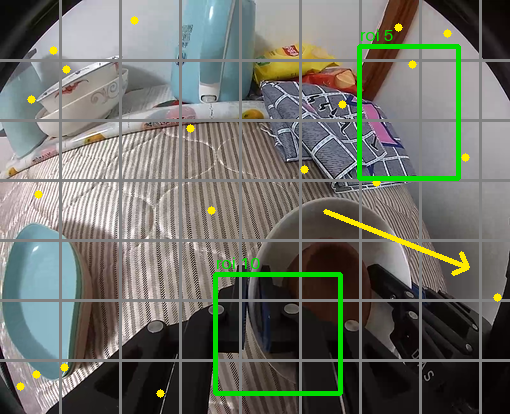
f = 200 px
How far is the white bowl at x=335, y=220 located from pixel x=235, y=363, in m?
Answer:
0.139m.
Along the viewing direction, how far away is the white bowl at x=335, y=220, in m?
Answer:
0.131m.
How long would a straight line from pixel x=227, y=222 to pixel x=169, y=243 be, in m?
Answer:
0.059m.
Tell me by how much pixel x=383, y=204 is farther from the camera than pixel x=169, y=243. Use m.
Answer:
0.083m.
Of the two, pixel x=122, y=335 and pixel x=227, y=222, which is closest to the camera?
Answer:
Pixel x=122, y=335.
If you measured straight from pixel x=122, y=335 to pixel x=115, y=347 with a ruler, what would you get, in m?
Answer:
0.015m.
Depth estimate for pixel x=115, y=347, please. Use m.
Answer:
0.112m.
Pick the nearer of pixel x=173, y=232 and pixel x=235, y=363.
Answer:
Pixel x=235, y=363.
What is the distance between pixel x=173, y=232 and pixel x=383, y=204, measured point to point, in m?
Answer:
0.291m.
